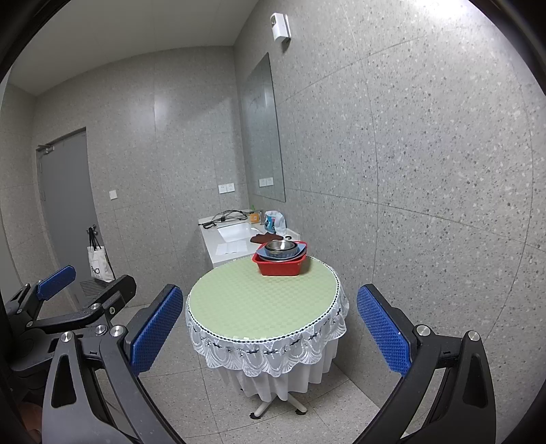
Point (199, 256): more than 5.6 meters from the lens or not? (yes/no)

No.

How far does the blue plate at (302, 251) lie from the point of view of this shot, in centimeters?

Around 87.3 centimeters.

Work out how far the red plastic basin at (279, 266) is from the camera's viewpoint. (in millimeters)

The camera is 829 millimeters from the red plastic basin at (279, 266).

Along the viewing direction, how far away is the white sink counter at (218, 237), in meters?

It's 1.684 meters away.

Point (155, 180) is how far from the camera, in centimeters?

It's 193.8 centimeters away.

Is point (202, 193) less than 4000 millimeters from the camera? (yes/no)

Yes.

